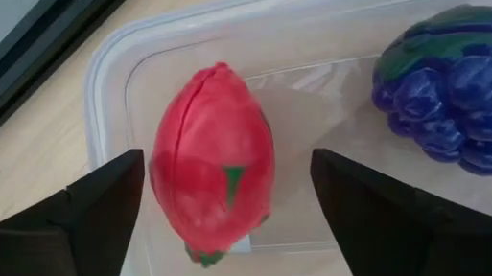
Along the camera's viewing axis, the red fruit is 98 millimeters out.
To grasp the red fruit, the gripper must open about 47 millimeters.
